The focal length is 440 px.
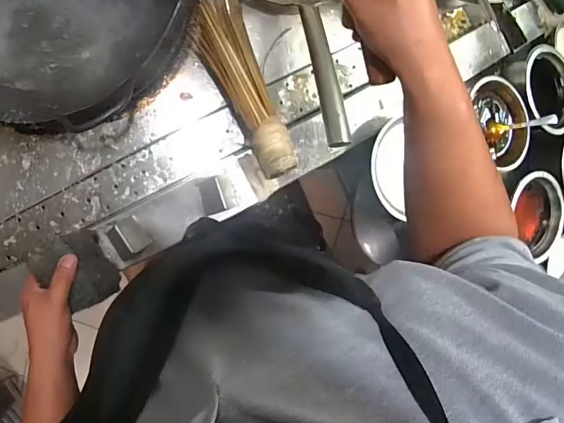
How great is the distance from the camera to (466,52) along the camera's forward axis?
76.3cm

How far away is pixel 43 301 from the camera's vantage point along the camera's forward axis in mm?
425

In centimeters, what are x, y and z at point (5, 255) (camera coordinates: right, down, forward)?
(-45.2, 8.6, 61.6)

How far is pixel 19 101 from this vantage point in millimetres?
467

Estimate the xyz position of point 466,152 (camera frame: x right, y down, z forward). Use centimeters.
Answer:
(15.5, -4.3, 33.5)

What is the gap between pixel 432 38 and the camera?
1.012 ft

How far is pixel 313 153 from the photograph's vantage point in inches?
26.93

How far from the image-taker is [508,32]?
75.3 centimetres

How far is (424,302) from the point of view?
24.7 cm

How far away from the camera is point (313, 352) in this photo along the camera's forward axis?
23.0 centimetres

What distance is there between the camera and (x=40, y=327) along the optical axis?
16.54 inches

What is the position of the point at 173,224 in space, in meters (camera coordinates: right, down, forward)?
(-0.158, 0.020, 0.626)
